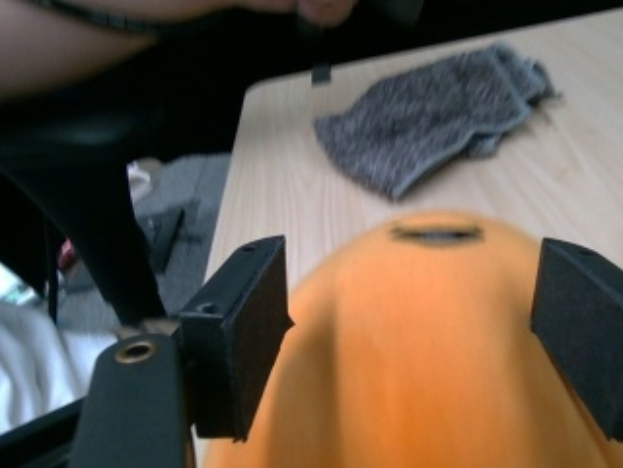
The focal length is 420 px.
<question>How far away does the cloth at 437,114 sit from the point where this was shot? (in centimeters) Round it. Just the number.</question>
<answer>31</answer>
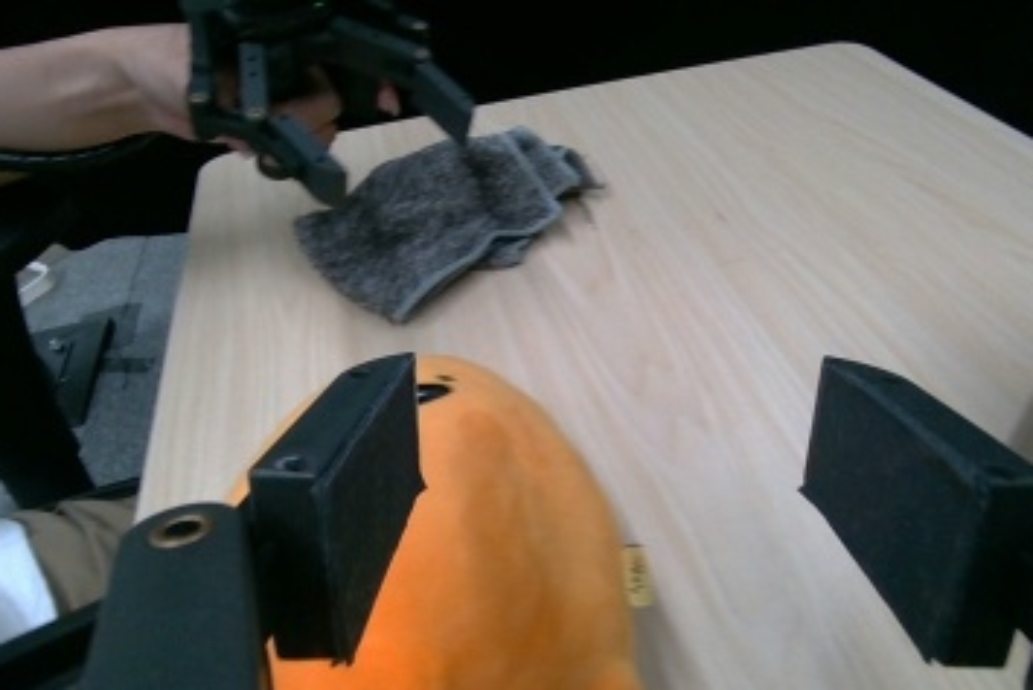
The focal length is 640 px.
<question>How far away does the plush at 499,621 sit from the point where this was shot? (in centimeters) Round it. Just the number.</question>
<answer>15</answer>
